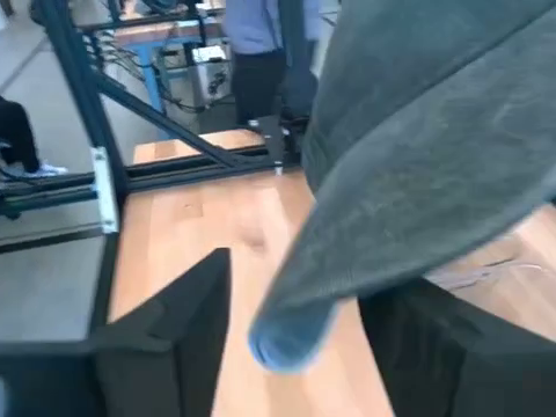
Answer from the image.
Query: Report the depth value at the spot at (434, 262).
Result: Maybe 8.4 cm.
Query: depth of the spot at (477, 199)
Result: I'd estimate 8.4 cm.
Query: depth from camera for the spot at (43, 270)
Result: Somewhere near 171.0 cm.
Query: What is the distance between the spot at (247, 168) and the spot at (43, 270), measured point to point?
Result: approx 146.0 cm
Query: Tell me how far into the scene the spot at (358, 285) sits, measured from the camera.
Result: Somewhere near 8.7 cm.
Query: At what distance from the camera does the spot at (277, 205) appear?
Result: I'd estimate 67.7 cm.
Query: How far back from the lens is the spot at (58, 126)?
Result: Approximately 286.9 cm.
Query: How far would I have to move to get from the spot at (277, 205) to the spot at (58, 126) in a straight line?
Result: It comes to 285.7 cm.
